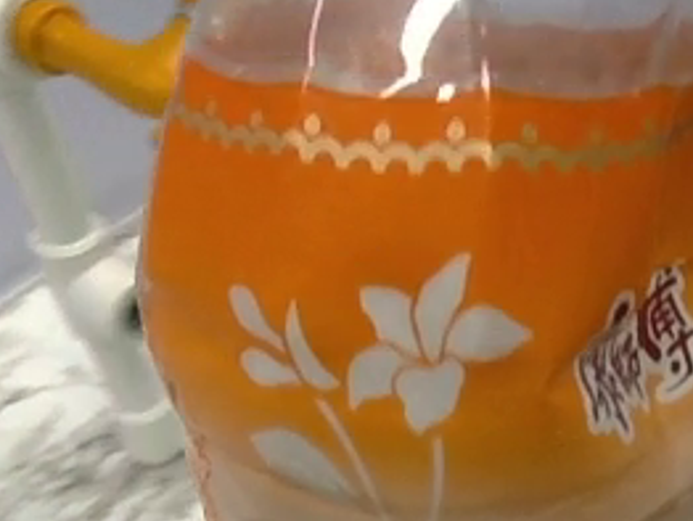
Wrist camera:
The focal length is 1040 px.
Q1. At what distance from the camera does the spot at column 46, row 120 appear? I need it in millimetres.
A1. 473 mm.

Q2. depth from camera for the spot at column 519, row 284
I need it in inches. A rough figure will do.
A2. 3 in.

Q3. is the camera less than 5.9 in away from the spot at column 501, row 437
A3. Yes.

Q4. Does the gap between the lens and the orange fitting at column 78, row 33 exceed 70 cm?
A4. No.

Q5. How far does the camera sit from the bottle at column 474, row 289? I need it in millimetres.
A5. 77 mm.

